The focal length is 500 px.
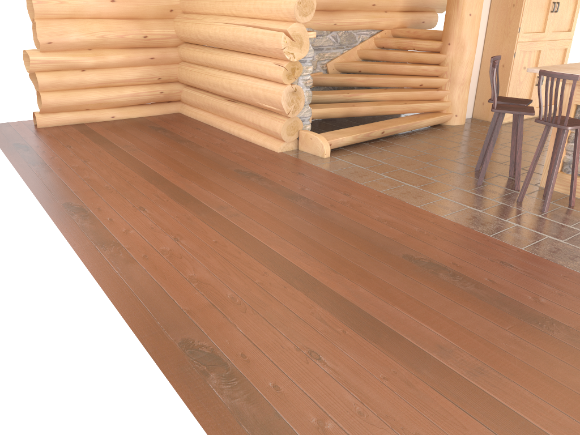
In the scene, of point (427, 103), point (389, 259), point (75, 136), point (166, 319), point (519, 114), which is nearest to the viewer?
point (166, 319)

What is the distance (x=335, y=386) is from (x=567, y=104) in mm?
4224

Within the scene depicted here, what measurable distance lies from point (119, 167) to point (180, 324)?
339 cm

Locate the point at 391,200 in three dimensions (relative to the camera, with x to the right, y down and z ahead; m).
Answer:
(1.04, -0.17, 5.16)

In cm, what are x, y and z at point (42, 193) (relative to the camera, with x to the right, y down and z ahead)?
(-255, -25, 518)

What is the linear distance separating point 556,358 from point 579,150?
2.78 meters

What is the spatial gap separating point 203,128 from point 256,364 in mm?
5631

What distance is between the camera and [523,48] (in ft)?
26.9

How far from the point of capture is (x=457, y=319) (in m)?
3.25

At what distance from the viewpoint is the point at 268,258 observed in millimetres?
3963

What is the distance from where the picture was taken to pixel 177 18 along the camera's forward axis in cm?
831

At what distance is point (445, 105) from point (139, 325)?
21.9ft

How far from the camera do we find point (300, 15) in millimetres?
6046

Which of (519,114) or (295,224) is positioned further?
(519,114)

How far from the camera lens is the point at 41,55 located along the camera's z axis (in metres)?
7.38

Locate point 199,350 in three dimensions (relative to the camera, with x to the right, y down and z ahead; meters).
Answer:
(-0.52, 0.77, 2.92)

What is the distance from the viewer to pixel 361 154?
6709 millimetres

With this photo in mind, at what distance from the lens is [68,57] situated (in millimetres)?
7598

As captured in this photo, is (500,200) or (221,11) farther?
(221,11)

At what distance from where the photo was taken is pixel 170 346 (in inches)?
116

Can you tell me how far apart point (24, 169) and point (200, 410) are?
4583 mm

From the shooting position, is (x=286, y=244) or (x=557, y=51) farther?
(x=557, y=51)

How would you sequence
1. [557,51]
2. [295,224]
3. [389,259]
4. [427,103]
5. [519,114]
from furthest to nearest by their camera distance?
1. [557,51]
2. [427,103]
3. [519,114]
4. [295,224]
5. [389,259]
